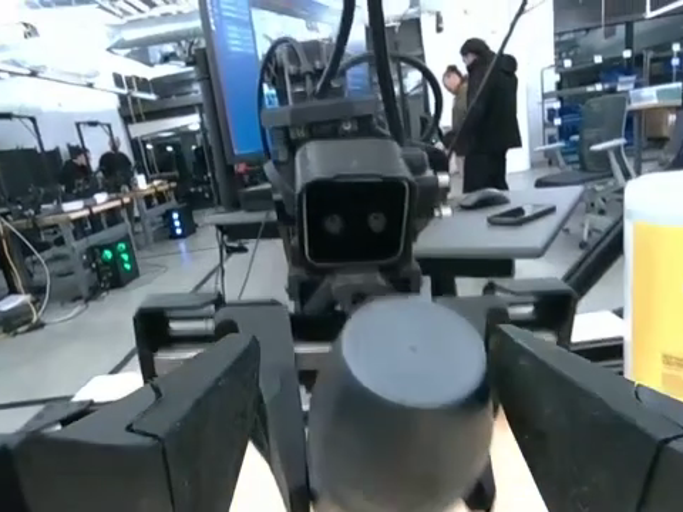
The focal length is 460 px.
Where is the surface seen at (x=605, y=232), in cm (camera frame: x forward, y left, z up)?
(43.9, -24.9, 2.2)

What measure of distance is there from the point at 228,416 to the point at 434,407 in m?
0.041

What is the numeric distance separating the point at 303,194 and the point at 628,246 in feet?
1.041

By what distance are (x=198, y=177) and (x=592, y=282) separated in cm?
558.5

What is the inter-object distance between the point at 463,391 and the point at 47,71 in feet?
20.360

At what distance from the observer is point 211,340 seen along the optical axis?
0.196 metres

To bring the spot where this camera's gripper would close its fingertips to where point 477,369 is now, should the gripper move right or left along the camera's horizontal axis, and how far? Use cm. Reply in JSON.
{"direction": "right", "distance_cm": 2.1}

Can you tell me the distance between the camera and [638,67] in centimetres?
511.0

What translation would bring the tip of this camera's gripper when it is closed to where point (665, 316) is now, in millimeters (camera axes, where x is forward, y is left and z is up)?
(246, -241, -26)

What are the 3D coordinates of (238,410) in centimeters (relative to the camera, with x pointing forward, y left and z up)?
(8.7, 2.0, -2.9)

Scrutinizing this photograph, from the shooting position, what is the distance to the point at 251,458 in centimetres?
43.2

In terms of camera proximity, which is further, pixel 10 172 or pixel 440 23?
pixel 440 23

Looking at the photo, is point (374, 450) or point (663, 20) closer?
point (374, 450)

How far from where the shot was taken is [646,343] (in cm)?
37.6

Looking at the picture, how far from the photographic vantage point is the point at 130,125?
5.323 meters

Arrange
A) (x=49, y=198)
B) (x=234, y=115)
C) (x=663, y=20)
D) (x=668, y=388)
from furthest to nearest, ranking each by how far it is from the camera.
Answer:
1. (x=663, y=20)
2. (x=49, y=198)
3. (x=234, y=115)
4. (x=668, y=388)

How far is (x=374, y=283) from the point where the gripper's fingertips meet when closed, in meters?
0.098

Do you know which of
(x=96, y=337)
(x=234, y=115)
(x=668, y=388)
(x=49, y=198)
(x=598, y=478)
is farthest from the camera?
(x=49, y=198)

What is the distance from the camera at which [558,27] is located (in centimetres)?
516.2

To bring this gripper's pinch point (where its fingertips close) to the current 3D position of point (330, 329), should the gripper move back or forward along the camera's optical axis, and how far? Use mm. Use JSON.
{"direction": "forward", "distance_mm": 91}

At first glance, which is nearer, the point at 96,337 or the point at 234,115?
the point at 234,115

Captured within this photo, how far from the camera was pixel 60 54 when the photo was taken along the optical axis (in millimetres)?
4976

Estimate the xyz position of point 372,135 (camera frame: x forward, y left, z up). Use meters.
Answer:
(0.255, -0.017, 0.066)

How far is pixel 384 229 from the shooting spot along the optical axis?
0.663 ft

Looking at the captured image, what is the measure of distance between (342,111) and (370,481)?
0.616ft

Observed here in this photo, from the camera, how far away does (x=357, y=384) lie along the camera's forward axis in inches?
3.75
